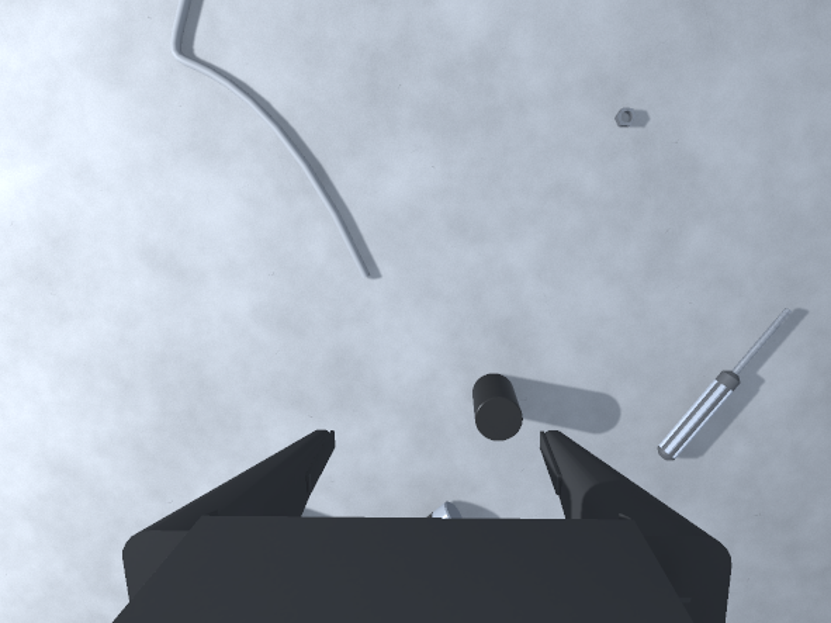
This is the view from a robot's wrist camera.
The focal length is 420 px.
how much left or right till im lined up with the screwdriver
[millimetres] A rough figure will do. Positive means right.
Answer: 167
how far sideways is the cylinder from the tool tip
[millimetres] A rough figure will do. Use signs: + is right.
Answer: 30
In the left-right direction, how far is the nut from the fingers, in millimetres? A rough figure will do. Use signs: + is right.
Answer: 107
Robot: what's my move to the spot at pixel (142, 103) in my own frame, on all axes, in millimetres? A rough figure will do. Count right and down and forward as positive.
Answer: -181, -138, 132
is the spot at pixel (10, 214) left of the jaws
Answer: yes
Estimate how much forward motion is left before the fingertips draw even with the screwdriver. [millimetres] A rough figure will do.
Answer: 125
How far in front of the tool tip does the spot at pixel (445, 127) sit along the tool axis, ignoring sideways offset, in millimetres? A rough figure will do.
Answer: 134
